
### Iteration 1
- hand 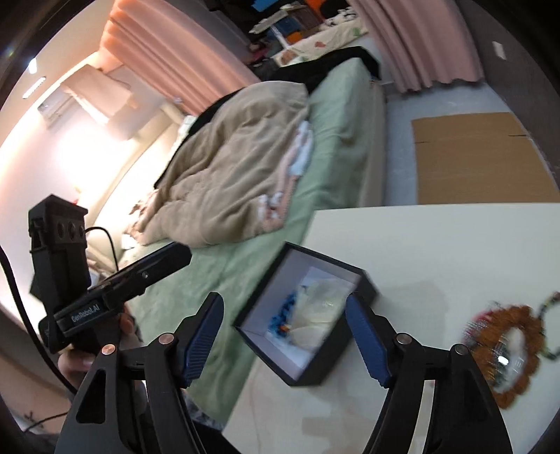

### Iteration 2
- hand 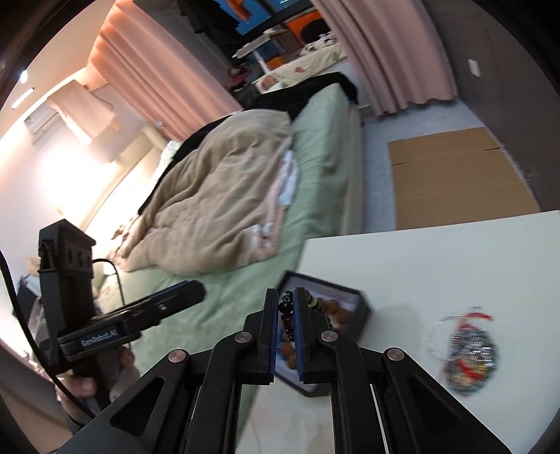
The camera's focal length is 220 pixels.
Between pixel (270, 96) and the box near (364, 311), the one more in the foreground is the box near (364, 311).
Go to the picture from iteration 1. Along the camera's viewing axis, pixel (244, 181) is 0.44 meters out.
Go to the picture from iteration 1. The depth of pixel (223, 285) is 0.38 meters.
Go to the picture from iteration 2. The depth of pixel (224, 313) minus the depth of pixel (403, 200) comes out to -0.45 meters.
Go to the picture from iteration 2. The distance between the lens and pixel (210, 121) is 1.74 meters.
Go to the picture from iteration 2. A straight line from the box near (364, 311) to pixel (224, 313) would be 0.26 meters long.
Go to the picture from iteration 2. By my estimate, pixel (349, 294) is 0.21 meters from the camera.
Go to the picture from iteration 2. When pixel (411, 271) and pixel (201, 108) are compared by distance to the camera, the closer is pixel (411, 271).
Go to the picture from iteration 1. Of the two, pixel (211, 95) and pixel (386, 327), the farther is pixel (211, 95).
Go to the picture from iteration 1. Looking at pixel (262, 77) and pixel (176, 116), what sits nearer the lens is pixel (262, 77).
